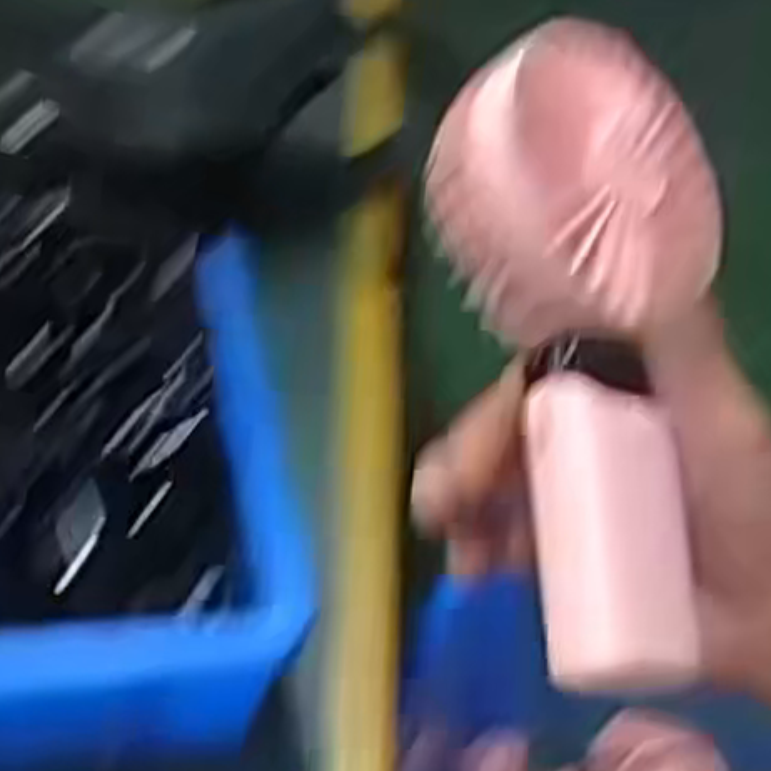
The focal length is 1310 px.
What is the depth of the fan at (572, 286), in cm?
35.9
